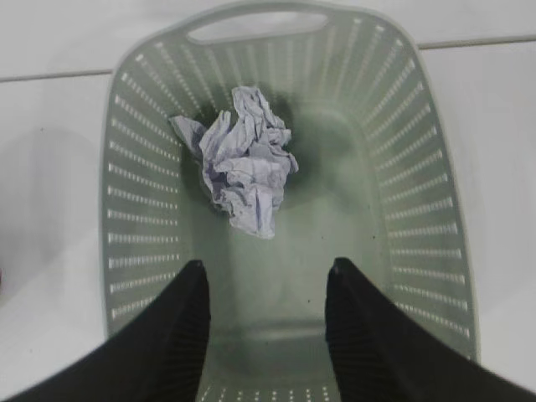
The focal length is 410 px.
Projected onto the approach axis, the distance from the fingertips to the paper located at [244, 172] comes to 9.7 centimeters.
